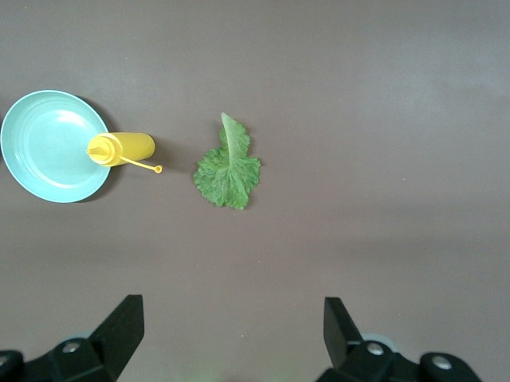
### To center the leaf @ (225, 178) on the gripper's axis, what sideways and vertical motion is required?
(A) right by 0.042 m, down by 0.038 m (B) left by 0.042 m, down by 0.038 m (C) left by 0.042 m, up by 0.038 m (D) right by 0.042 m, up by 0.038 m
C

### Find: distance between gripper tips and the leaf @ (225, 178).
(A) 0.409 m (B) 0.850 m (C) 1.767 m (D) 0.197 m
A

